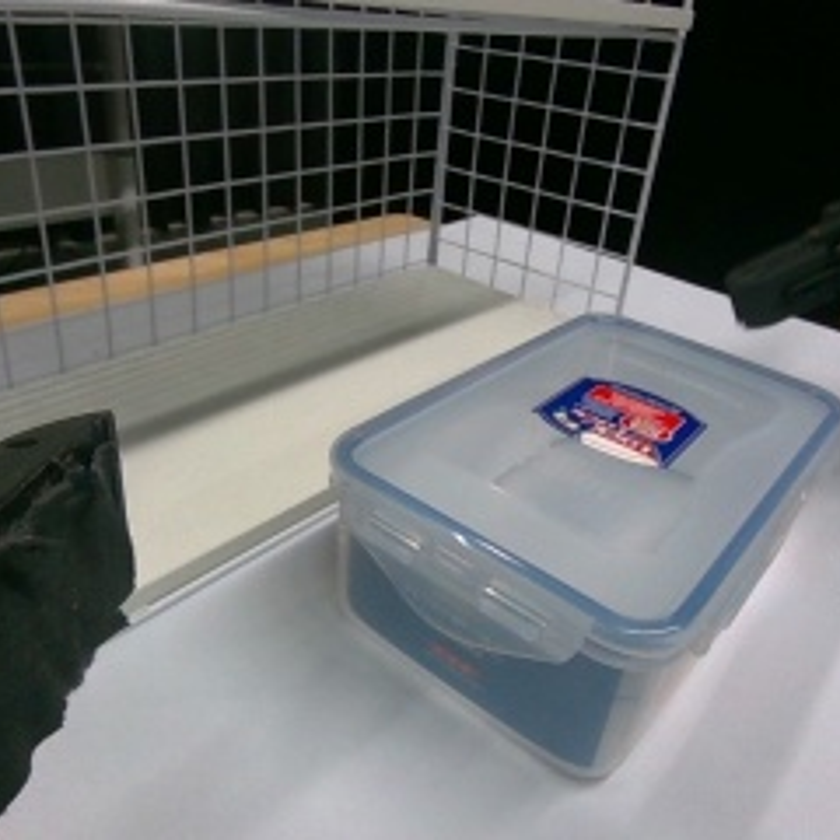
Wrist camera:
the container at pixel (572, 491) width (real) (inches)	4.8
estimated depth of the container at pixel (572, 491) (inches)	9.2
